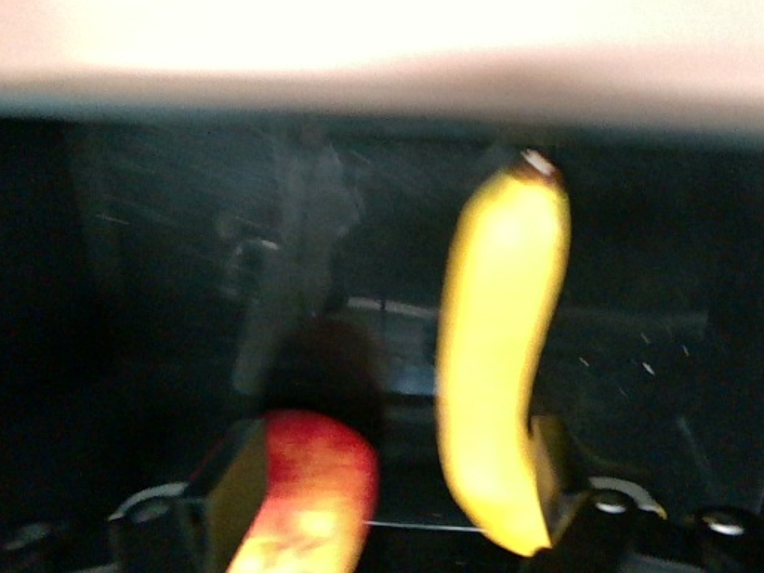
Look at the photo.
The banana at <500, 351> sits 0.05 m from the gripper's fingertips.
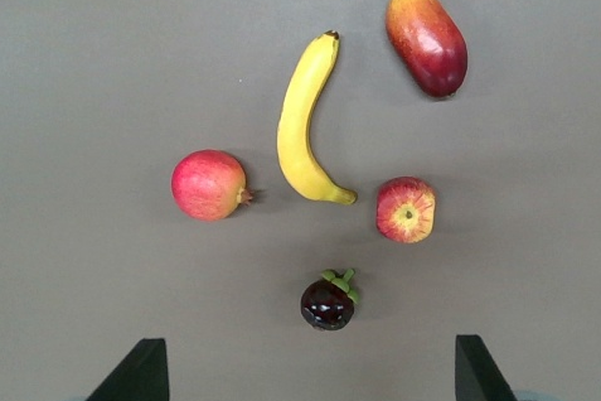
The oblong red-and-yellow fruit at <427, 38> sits 0.37 m from the gripper's fingertips.
